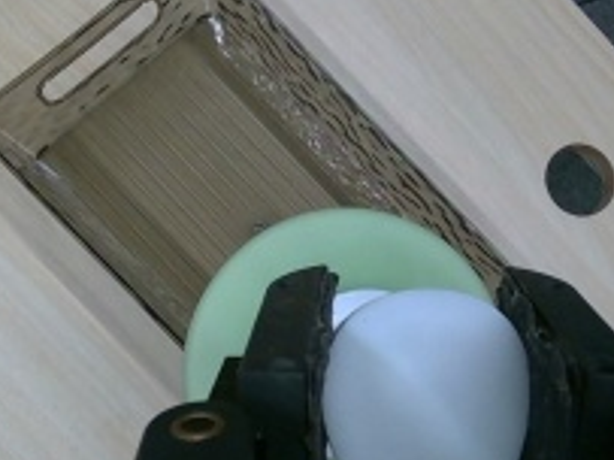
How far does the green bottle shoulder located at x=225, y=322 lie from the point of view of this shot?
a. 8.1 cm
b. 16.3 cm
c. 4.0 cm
b
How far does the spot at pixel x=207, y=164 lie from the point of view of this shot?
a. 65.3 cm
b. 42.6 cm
b
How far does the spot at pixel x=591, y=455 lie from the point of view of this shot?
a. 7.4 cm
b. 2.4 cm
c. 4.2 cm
a
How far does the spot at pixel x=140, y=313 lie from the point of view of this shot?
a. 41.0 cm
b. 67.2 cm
a
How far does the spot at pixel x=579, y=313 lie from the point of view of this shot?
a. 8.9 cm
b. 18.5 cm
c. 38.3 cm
a
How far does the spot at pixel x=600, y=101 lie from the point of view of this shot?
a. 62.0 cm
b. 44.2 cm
b
